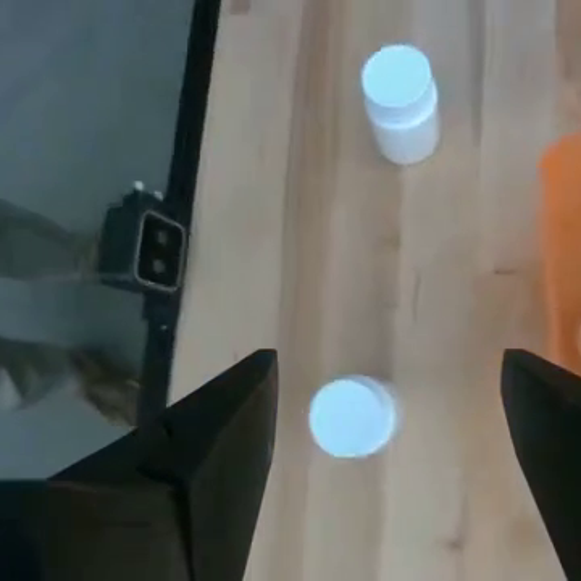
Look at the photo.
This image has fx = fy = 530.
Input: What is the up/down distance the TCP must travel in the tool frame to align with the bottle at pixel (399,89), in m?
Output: up by 0.057 metres
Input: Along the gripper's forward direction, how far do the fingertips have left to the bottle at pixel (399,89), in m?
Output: 0.190 metres
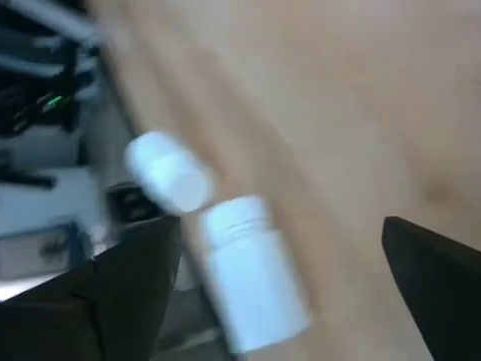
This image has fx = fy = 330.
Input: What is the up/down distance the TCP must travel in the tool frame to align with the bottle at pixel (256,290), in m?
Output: down by 0.064 metres
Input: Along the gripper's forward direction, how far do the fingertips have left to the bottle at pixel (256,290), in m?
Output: 0.050 metres
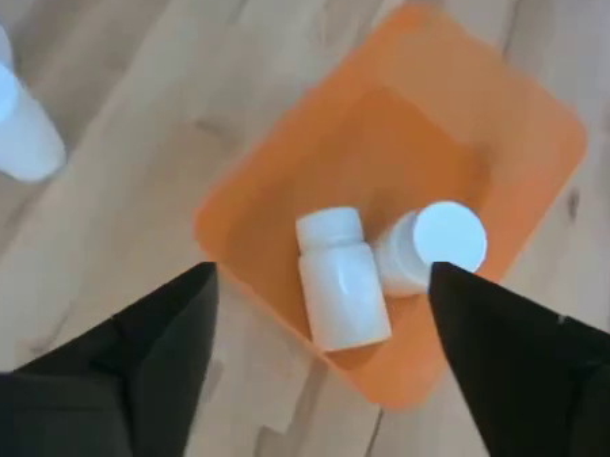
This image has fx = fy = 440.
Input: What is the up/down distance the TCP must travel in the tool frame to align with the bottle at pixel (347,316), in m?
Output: down by 0.067 metres
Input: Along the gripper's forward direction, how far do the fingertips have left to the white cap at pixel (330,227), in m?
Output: 0.116 metres
